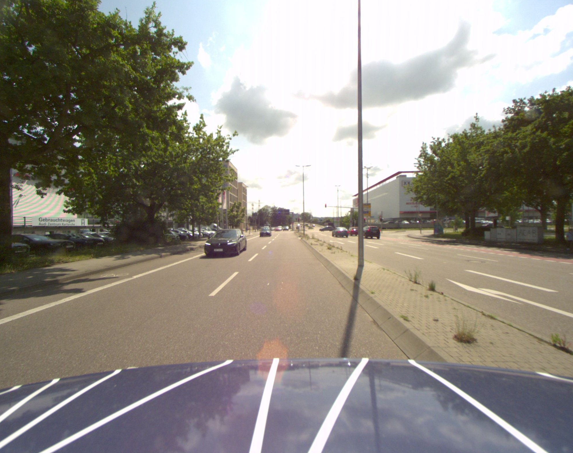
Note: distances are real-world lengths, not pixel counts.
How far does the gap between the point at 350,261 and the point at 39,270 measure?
468 inches

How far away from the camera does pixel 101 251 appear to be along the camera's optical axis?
15.3 metres

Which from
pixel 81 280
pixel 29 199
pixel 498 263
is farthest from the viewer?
pixel 29 199

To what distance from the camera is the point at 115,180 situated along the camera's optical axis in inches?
605

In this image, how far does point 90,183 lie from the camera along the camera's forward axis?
13652 mm

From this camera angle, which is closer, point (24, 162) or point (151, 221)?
point (24, 162)

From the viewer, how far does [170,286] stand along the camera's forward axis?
7523 millimetres

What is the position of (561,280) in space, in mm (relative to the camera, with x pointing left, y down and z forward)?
(-8523, 1690, 8547)

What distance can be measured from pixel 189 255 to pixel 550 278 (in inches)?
645

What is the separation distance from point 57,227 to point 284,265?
3572 cm

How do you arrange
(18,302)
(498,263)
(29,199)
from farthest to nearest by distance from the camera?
(29,199) > (498,263) > (18,302)

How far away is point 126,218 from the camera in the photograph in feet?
69.5

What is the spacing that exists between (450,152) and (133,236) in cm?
3727

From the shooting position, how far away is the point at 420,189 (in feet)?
117

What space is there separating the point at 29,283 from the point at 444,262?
15.7 m

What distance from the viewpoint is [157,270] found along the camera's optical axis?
10460mm

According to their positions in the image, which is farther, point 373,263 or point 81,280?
point 373,263

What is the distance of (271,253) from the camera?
1590 cm

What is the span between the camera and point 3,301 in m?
6.22

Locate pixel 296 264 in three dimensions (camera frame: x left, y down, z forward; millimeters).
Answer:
(-388, 1569, 10911)

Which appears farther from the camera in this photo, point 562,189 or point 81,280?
point 562,189

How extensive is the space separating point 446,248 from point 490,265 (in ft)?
30.0

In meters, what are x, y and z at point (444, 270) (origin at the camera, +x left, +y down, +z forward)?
(-5.64, 1.60, 9.70)
